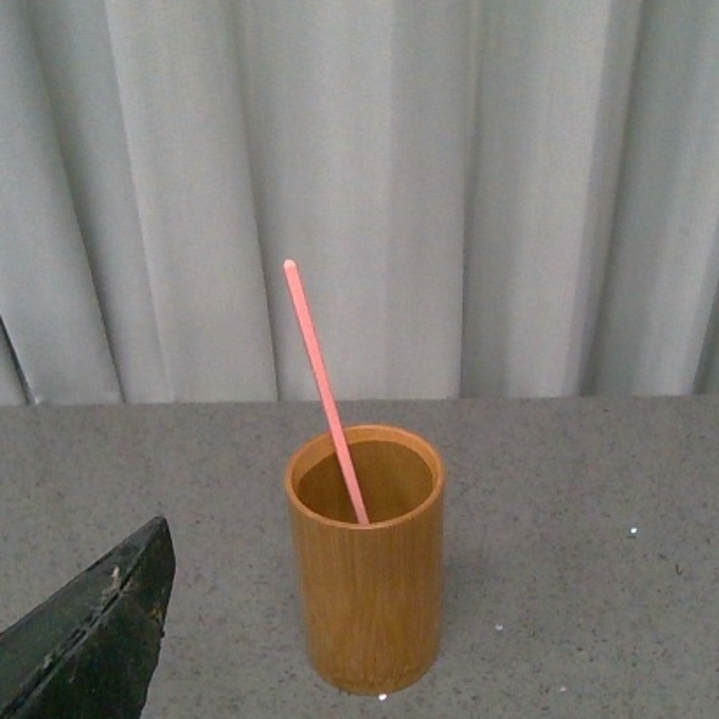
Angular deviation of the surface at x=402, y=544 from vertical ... 0 degrees
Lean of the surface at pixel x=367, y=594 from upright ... 1 degree
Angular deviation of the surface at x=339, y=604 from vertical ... 1 degree
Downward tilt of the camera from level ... 30 degrees
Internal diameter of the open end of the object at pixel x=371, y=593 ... 0.075m
